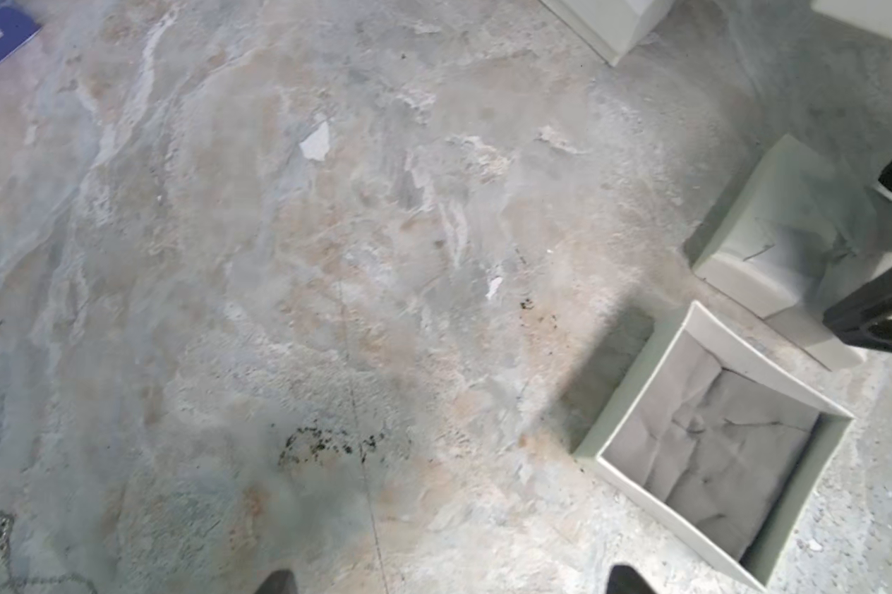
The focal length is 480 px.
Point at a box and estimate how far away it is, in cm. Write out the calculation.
Location: (697, 324)
Edges: (662, 523), (776, 365)
Apparent size = sqrt((776 - 662)^2 + (523 - 365)^2) = 195 px
True size ≈ 7.9 cm
Depth = focal length * true size / apparent size = 480 * 7.9 / 195 = 19.4 cm
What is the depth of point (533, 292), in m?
0.222
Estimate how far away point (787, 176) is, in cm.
21.6
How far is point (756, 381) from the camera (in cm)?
20.7
